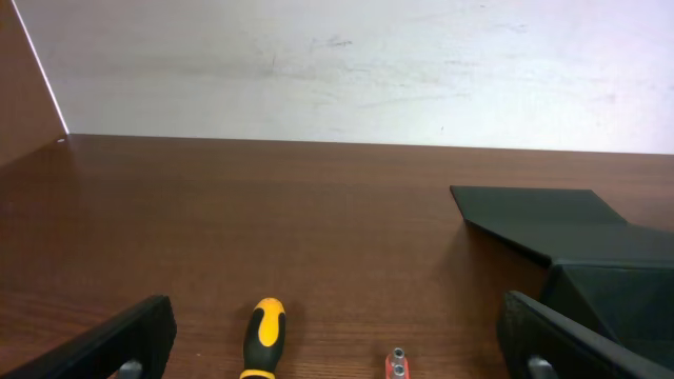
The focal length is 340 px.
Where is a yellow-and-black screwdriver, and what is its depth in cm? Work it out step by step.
Position in the image: (265, 332)
Edge pixels: (245, 336), (283, 341)
Size in pixels = sqrt((283 - 245)^2 + (341 - 336)^2) = 38 px
Actual size: about 2.7 cm
Distance from the camera = focal length * actual size / size in pixels = 340 * 2.7 / 38 = 24.2 cm
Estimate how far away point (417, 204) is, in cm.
45.6
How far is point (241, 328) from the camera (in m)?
0.285
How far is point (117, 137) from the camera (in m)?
0.633
